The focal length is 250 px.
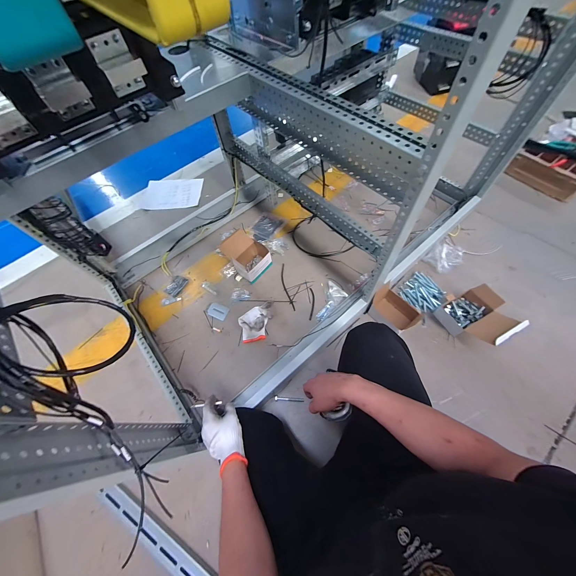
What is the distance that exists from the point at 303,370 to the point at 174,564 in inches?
22.47

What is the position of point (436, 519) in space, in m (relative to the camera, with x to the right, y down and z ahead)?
(0.162, 0.252, 0.272)

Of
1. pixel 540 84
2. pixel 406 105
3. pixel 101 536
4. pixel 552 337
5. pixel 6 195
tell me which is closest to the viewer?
pixel 6 195

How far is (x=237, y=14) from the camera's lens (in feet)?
2.33

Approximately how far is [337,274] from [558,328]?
80.8cm

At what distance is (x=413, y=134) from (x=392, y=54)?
2.784 ft

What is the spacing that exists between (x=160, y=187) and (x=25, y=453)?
1.32 metres

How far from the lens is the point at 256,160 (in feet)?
3.05

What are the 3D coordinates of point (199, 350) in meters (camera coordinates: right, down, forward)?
(-0.315, 0.222, 0.890)

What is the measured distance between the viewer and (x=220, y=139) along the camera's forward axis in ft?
3.11

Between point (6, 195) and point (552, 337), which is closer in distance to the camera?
point (6, 195)

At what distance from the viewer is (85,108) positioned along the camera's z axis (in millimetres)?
413

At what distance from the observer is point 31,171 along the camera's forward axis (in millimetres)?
461

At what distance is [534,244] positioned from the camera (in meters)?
1.01

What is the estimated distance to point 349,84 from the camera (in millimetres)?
929

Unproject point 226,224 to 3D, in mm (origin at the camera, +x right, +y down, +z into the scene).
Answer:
(-292, -302, 1177)

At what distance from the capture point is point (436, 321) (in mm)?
897

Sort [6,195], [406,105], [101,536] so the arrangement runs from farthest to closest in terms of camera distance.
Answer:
1. [406,105]
2. [101,536]
3. [6,195]

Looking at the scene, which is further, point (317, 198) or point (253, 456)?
point (317, 198)

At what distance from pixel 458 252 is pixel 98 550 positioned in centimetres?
149.9

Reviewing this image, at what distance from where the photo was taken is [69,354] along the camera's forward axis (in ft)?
2.81

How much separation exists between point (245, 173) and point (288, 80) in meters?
0.60

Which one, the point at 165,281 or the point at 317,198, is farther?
the point at 165,281
